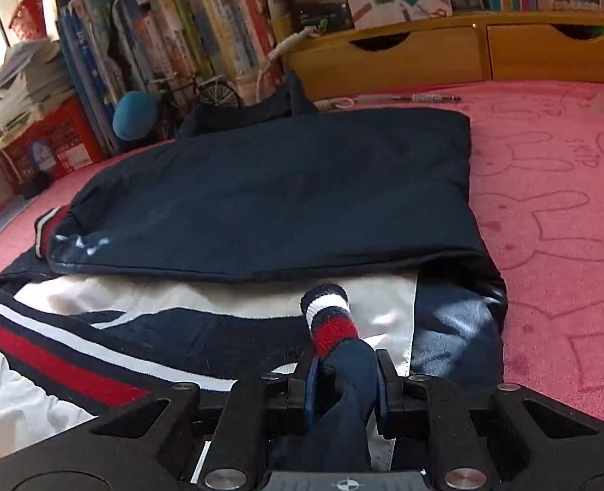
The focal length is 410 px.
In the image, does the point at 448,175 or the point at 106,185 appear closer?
the point at 448,175

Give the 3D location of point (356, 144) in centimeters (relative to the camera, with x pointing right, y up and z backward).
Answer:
(4.1, 7.8, -30.7)

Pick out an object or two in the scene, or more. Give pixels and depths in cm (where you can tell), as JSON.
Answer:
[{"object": "jacket", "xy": [283, 191], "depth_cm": 29.4}, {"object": "striped cuff", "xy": [331, 317]}, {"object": "striped hem band", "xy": [61, 361]}]

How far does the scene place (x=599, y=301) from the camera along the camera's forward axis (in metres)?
0.163

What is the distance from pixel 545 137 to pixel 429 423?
1.045 feet

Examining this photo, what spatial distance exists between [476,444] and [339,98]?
0.471 metres

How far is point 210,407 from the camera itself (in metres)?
0.085

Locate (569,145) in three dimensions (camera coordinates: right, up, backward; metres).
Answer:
(0.217, 0.085, -0.278)

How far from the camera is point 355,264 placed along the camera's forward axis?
0.680 feet

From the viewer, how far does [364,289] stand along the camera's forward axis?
0.205 metres

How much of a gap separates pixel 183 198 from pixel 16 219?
543 mm

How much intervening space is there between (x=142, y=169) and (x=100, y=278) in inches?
6.38

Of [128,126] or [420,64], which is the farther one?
[128,126]

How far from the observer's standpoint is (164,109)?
595 mm

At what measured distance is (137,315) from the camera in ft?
0.829

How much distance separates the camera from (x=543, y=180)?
253mm

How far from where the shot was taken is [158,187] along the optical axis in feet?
1.236

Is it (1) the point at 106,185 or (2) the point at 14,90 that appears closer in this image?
(1) the point at 106,185
